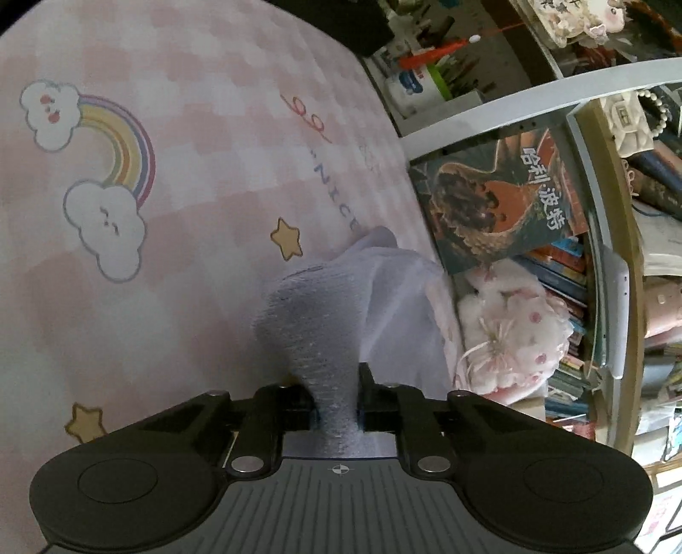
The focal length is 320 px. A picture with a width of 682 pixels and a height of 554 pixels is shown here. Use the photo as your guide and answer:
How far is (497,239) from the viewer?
391 mm

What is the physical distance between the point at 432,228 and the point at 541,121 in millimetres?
247

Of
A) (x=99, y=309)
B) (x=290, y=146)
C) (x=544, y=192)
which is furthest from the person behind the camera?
(x=544, y=192)

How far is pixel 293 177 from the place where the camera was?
0.659ft

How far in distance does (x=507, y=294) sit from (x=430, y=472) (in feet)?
1.403

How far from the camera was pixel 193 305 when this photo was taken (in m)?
0.123

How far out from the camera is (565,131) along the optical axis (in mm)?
464

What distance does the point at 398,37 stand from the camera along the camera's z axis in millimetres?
450

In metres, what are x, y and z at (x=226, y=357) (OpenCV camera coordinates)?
(-0.050, 0.028, 0.130)

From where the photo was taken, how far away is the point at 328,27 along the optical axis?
0.318m

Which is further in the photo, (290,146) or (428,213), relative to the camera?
(428,213)

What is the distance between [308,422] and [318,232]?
0.455 feet

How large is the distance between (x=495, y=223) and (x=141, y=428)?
0.436m

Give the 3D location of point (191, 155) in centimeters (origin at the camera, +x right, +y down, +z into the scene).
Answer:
(-7.4, -6.8, 13.4)

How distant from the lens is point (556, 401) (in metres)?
0.547

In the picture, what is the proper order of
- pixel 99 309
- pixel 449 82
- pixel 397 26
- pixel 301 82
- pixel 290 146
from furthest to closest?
pixel 449 82 → pixel 397 26 → pixel 301 82 → pixel 290 146 → pixel 99 309

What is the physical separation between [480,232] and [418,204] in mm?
95

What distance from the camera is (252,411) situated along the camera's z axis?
3.23 inches

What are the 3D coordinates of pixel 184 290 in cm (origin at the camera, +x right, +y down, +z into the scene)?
(-6.5, -0.1, 12.1)

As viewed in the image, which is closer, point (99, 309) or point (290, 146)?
point (99, 309)

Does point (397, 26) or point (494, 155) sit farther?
point (397, 26)

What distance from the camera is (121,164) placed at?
102 mm

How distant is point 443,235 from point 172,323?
0.376 metres
